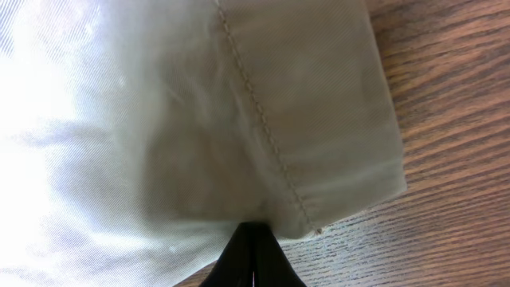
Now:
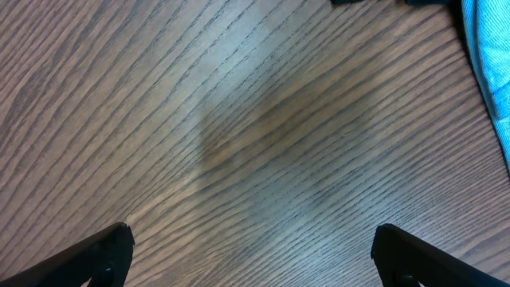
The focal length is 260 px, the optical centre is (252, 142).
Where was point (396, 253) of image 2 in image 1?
on the gripper
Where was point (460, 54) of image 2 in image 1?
out of view
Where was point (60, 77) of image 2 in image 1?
out of view
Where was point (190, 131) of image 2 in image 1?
out of view
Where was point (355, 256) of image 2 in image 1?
out of view
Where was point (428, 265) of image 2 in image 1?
on the gripper
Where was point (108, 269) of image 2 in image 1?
on the gripper
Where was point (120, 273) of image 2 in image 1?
on the gripper
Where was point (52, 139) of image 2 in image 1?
out of view
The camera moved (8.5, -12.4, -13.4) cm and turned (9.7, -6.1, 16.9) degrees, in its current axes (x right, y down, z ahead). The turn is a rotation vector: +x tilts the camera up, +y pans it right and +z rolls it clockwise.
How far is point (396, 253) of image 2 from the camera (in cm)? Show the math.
Same point in image 1: it moves with the camera, so can't triangulate
Depth ~ 8.1 cm
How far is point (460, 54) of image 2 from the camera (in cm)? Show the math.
Same point in image 1: out of view, so can't triangulate
Depth ~ 15.3 cm
